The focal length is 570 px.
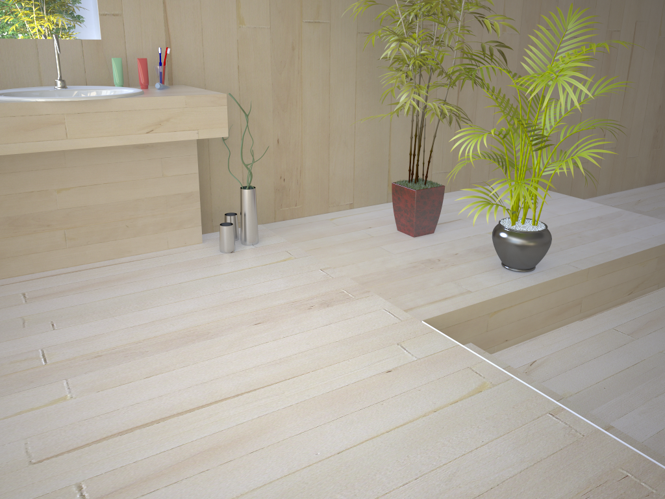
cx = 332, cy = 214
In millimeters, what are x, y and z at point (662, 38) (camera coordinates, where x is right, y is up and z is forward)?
(2792, 1493, 4870)

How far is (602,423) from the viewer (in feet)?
6.03

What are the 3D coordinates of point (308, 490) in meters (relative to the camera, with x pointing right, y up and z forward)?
(-0.05, -0.63, 1.32)

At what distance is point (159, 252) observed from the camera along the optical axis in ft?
9.12

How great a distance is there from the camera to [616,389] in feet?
7.15

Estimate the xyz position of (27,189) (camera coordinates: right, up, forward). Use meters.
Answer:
(-1.28, 0.11, 2.42)

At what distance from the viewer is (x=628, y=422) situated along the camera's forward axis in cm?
199

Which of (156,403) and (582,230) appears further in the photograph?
(582,230)

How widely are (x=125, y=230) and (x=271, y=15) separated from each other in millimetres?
1301

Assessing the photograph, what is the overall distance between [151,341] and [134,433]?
1.60 ft

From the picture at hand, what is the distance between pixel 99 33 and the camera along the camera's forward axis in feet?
8.33

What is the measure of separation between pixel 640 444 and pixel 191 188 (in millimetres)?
2106

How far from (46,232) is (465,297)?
1.81 metres

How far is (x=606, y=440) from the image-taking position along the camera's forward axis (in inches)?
59.1

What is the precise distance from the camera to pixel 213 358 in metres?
1.86

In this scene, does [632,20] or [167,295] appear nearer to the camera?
[167,295]

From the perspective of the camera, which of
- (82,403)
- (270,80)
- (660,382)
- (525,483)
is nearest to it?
(525,483)

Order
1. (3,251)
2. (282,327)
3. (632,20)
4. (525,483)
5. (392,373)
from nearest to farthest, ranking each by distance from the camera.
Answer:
(525,483)
(392,373)
(282,327)
(3,251)
(632,20)

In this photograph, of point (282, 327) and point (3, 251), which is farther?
point (3, 251)

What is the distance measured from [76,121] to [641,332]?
2547 mm

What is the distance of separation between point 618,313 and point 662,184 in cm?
317

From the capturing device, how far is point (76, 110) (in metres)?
2.07

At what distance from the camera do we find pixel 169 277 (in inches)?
98.2
